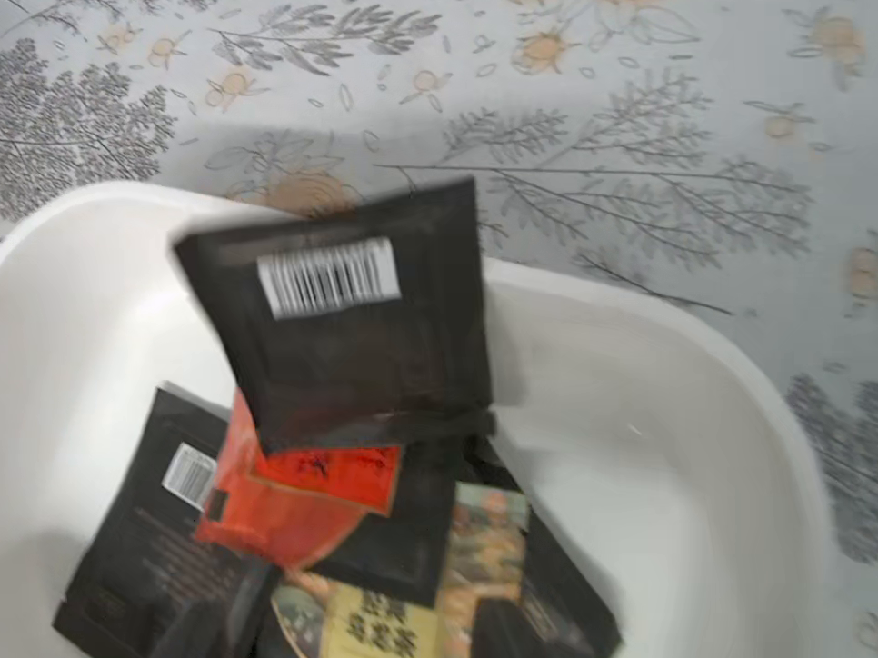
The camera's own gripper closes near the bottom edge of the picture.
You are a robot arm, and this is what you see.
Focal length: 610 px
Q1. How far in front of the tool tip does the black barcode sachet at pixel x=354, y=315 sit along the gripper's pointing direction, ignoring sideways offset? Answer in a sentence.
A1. For the fingertips to be even with the black barcode sachet at pixel x=354, y=315, the arm must advance 9.0 centimeters.

